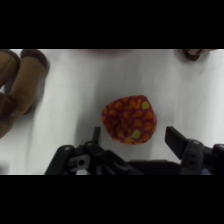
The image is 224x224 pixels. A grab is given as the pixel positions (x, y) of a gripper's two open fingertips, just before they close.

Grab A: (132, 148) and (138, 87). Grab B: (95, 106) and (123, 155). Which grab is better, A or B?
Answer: A

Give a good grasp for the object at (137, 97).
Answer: [[115, 145], [141, 89]]

